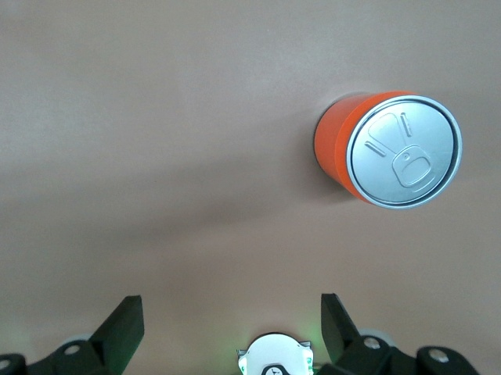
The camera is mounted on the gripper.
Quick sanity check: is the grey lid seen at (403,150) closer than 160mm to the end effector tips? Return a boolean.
false
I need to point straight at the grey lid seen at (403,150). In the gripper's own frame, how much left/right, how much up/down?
right: 227mm, up: 83mm
